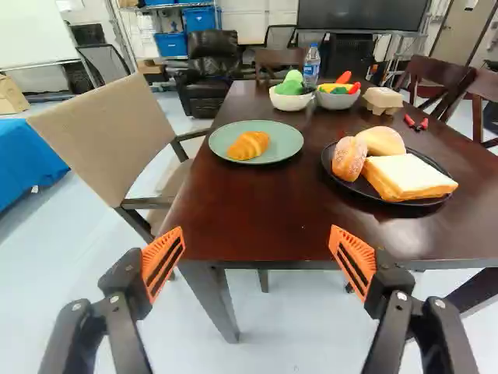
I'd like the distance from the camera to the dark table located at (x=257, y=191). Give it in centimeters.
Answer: 37.5 centimeters
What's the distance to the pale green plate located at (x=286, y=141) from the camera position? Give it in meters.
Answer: 0.512 meters
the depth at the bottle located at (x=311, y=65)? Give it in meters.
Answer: 0.746 meters
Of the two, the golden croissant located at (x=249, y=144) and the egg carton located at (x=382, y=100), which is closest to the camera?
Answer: the golden croissant
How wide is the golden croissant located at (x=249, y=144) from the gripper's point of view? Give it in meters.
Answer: 0.073 meters
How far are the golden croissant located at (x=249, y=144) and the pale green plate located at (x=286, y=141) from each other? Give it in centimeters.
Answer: 12.2 centimeters
